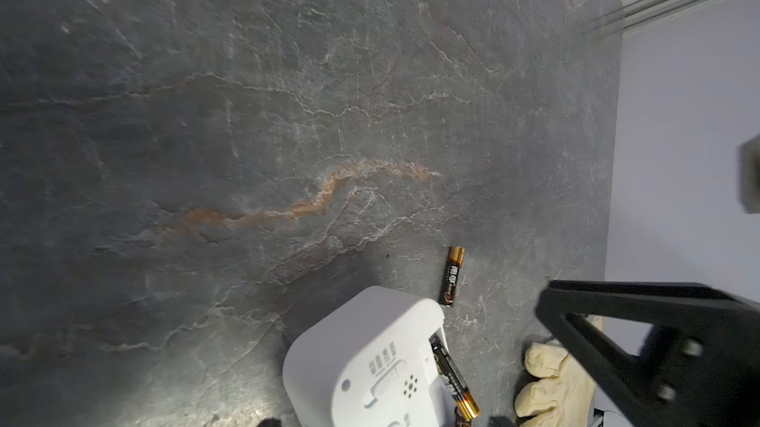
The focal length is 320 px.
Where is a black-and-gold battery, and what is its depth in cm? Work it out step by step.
Location: (456, 253)
Edges: (445, 305), (458, 247)
Size in pixels = sqrt((458 - 445)^2 + (305 - 247)^2) = 59 px
Physical size ≈ 4.1 cm
Depth = focal length * physical size / size in pixels = 320 * 4.1 / 59 = 22.2 cm
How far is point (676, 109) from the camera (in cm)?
54.0
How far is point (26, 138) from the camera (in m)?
0.095
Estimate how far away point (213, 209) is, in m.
0.129
